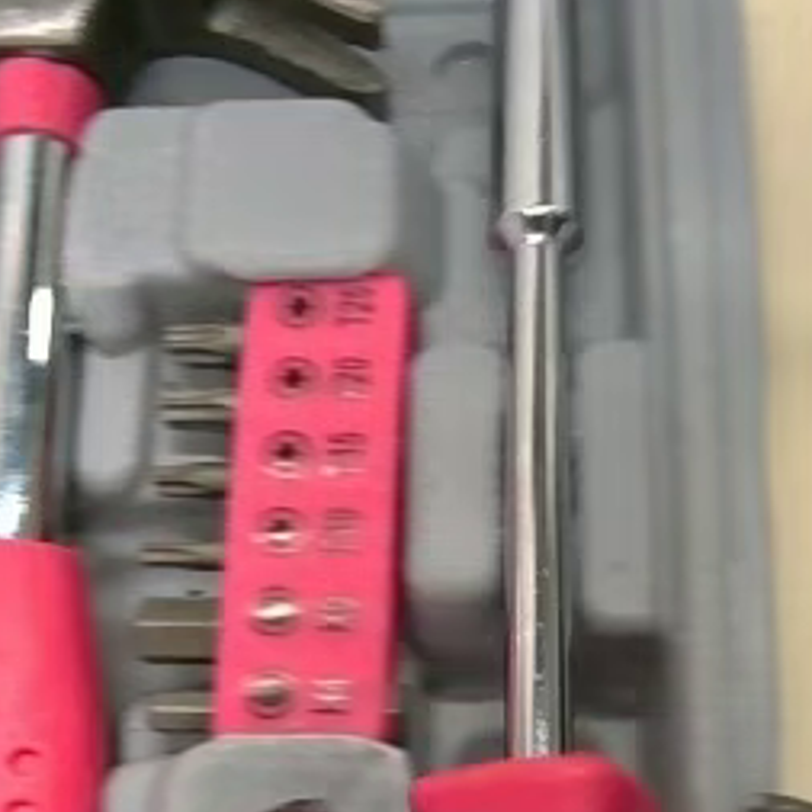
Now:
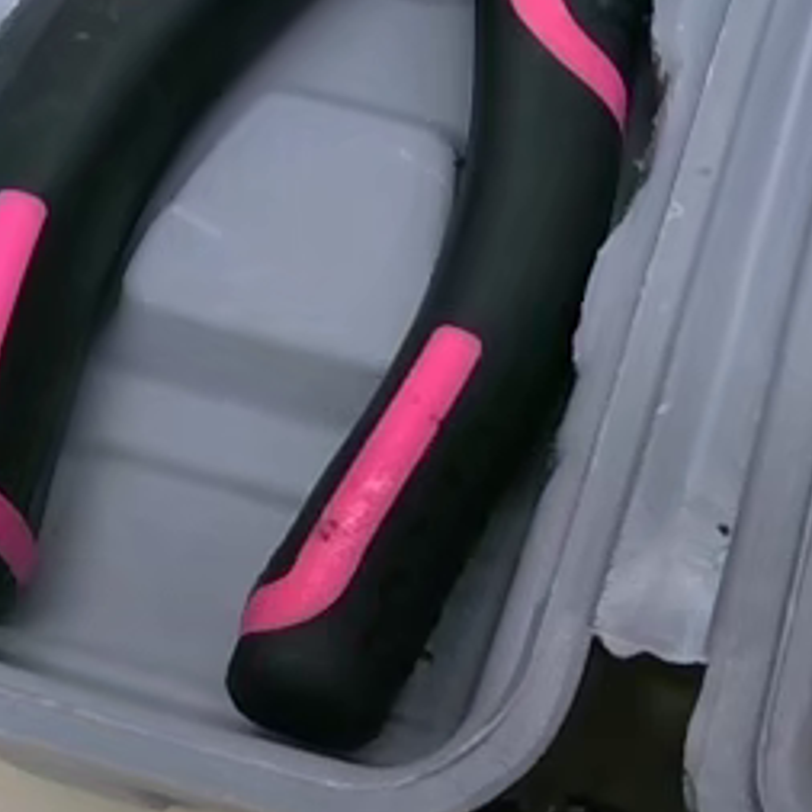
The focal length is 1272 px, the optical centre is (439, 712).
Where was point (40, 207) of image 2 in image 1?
out of view
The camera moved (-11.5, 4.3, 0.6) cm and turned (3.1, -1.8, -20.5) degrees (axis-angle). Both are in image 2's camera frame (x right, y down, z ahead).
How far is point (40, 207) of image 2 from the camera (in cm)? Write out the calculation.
In image 1: out of view, so can't triangulate
Depth by eye ≈ 10.2 cm
